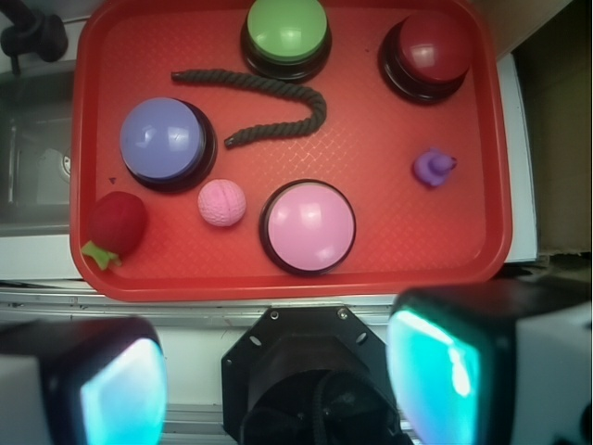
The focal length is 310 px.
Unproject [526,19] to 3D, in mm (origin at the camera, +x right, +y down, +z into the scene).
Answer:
(213, -180, 233)

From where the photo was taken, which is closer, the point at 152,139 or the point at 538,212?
the point at 152,139

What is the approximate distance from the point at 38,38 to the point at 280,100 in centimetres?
24.9

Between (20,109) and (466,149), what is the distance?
45.7 cm

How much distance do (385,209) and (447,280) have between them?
0.09 metres

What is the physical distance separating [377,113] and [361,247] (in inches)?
5.20

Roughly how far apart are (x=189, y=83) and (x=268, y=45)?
8.5 centimetres

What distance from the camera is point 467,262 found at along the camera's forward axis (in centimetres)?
29.3

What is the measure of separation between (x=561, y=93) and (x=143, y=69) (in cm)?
41.7

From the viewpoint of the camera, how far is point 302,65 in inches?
10.83

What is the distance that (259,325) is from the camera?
0.27 meters

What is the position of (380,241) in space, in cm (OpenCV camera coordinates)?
(9.4, 1.4, 29.1)

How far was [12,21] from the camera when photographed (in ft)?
0.82

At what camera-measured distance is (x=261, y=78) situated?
28.6 cm

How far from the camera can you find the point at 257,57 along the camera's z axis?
27.4 cm

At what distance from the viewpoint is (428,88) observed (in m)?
0.28

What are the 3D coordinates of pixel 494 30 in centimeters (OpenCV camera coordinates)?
(21.1, -19.5, 27.6)

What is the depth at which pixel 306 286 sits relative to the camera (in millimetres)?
277

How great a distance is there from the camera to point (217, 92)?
292 millimetres
